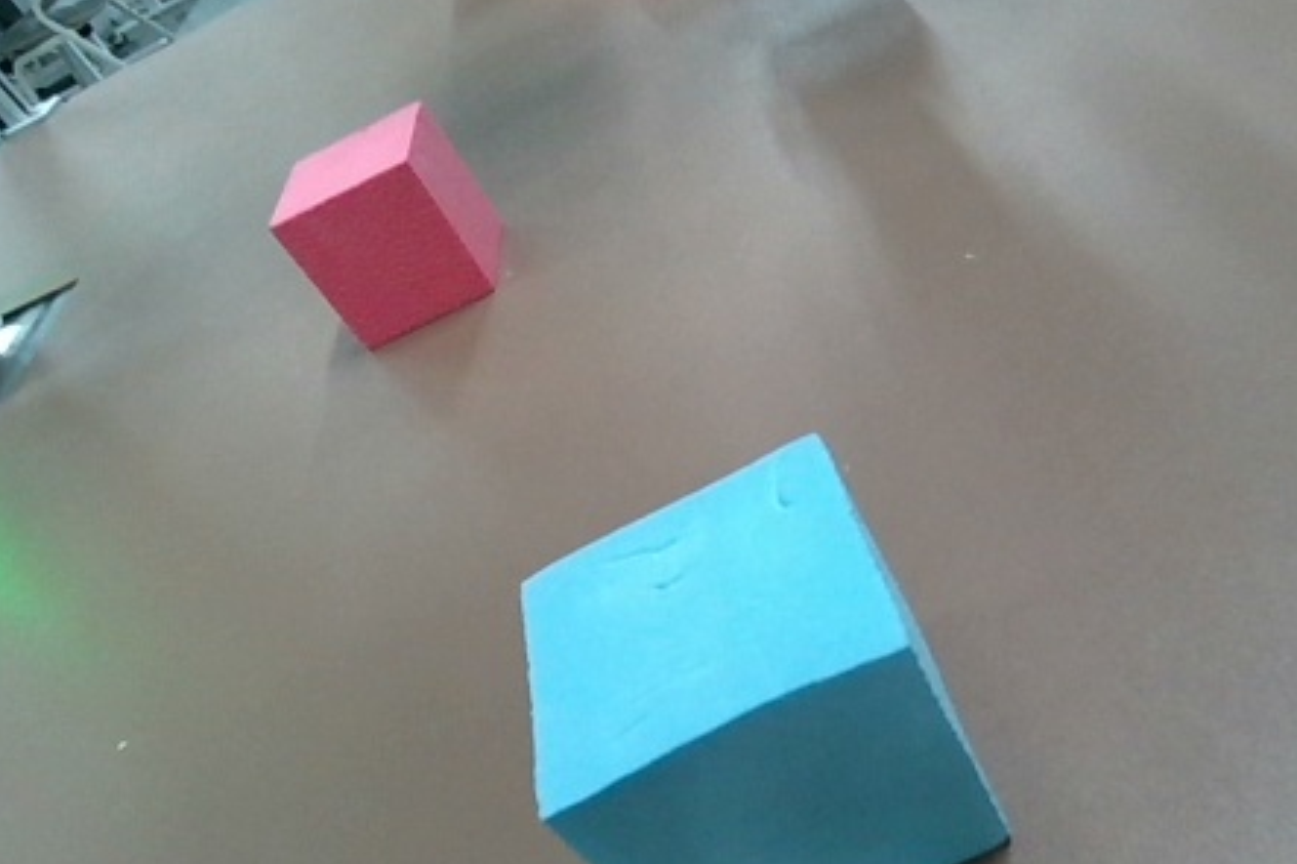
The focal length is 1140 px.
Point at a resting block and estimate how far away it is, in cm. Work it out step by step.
Pixel: (756, 765)
Edges: (543, 818), (918, 633)
Size in the image = √((918 − 543)² + (818 − 633)²) = 418 px
True size ≈ 6.4 cm
Distance from the camera = focal length × true size ÷ size in the image = 1140 × 6.4 ÷ 418 = 17.5 cm
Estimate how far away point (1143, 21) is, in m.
0.393
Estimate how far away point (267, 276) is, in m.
0.562
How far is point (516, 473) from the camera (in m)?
0.355
